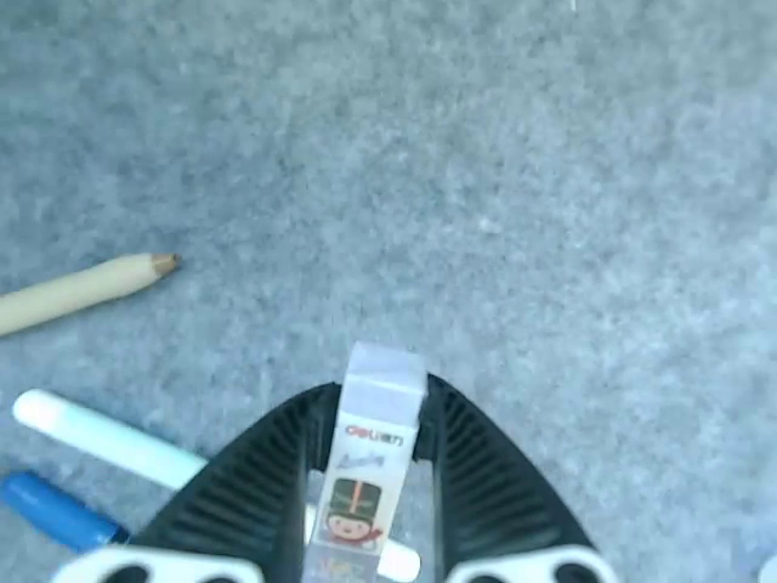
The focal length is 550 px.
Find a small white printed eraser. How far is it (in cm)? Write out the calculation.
Position in the image: (366, 469)
Endpoints: (328, 461), (405, 477)
Size in the image = sqrt((405 - 328)^2 + (477 - 461)^2) = 79 px
Real size: about 1.6 cm
Distance from the camera = focal length * real size / size in the image = 550 * 1.6 / 79 = 11.1 cm
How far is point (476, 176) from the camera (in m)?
0.149
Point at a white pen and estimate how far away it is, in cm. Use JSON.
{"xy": [109, 441], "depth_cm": 17.3}
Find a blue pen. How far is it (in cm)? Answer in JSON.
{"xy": [54, 510], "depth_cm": 18.5}
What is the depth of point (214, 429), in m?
0.180
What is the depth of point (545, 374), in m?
0.165
